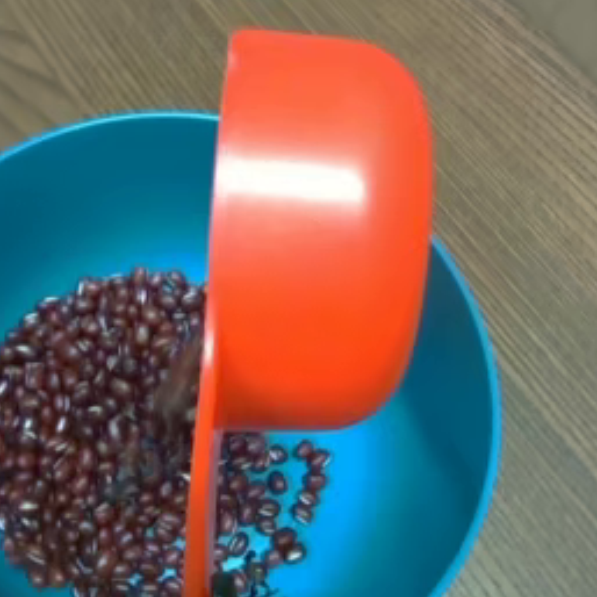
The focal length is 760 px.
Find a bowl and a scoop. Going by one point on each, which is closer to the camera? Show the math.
Bowl: at (84, 203), depth ≈ 24.5 cm
Scoop: at (324, 177), depth ≈ 9.4 cm
Comparison: 9.4 < 24.5
Closer: scoop
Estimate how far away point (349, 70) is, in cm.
10.0
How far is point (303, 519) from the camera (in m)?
0.244
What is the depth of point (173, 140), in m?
0.232
